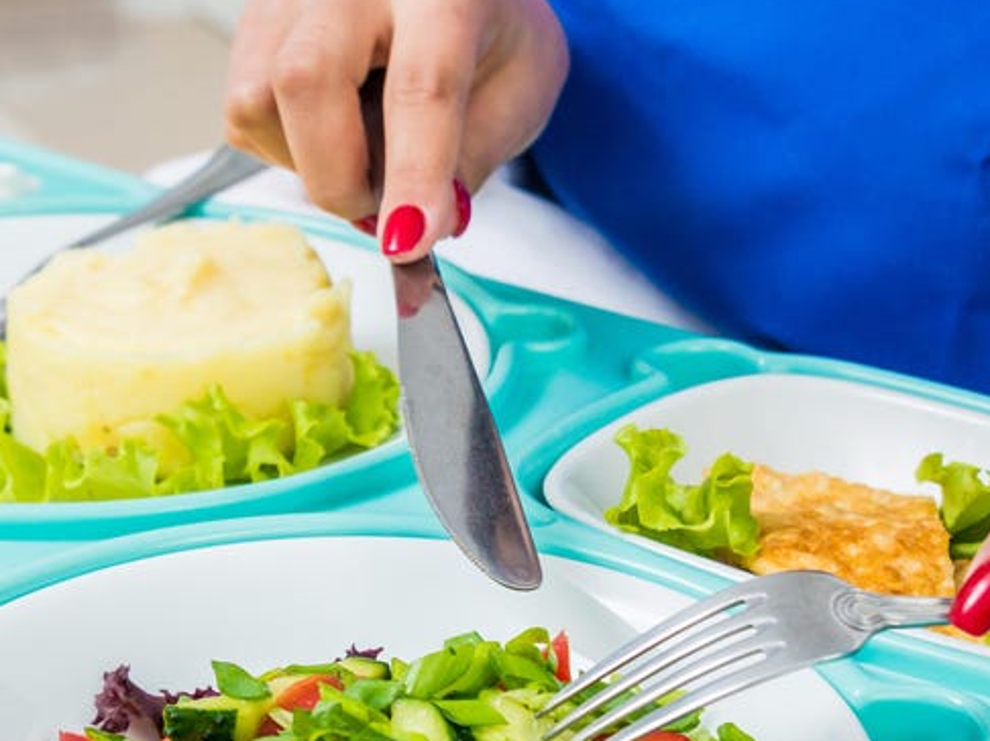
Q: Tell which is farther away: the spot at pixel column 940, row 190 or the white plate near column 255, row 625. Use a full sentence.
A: Comparing the spot at pixel column 940, row 190 with the white plate near column 255, row 625, the object at greater depth is the spot at pixel column 940, row 190.
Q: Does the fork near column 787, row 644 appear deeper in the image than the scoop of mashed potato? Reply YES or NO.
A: NO.
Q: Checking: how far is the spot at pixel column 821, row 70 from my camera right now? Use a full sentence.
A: From where the picture was taken, the spot at pixel column 821, row 70 is about 0.904 m away.
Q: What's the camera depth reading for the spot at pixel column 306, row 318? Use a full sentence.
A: In camera coordinates, the spot at pixel column 306, row 318 has a depth of 0.857 m.
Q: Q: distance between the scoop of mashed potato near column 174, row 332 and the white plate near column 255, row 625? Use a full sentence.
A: Going straight from the scoop of mashed potato near column 174, row 332 to the white plate near column 255, row 625 covers 0.122 m.
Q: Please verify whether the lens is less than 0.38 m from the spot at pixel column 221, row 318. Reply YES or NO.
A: NO.
